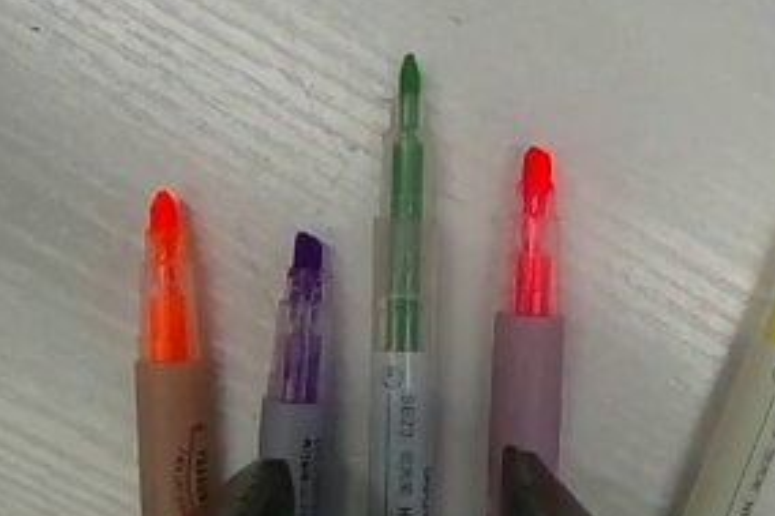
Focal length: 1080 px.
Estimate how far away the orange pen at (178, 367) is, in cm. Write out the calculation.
Physical size ≈ 1.1 cm
Endpoints: (133, 369), (207, 366)
Size in the image = √((207 - 133)² + (369 - 366)²) = 74 px
Distance from the camera = focal length · physical size / size in the image = 1080 · 1.1 / 74 = 16.1 cm
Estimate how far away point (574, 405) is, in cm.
17.1
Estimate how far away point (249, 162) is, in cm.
16.8
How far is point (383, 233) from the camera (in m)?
0.168
